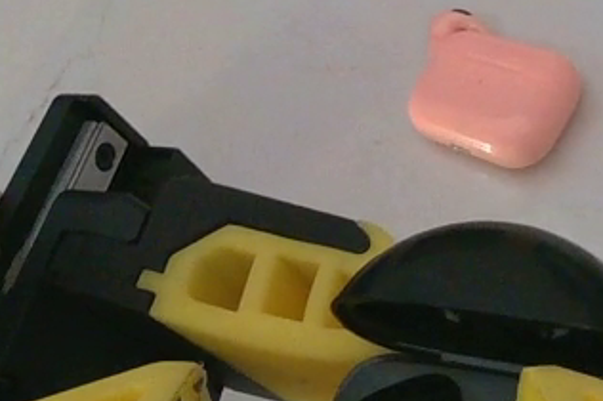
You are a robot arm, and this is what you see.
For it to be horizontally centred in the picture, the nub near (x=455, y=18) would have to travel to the left.
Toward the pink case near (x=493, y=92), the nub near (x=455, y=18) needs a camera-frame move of 1 centimeter to the right, 3 centimeters down and 3 centimeters back.
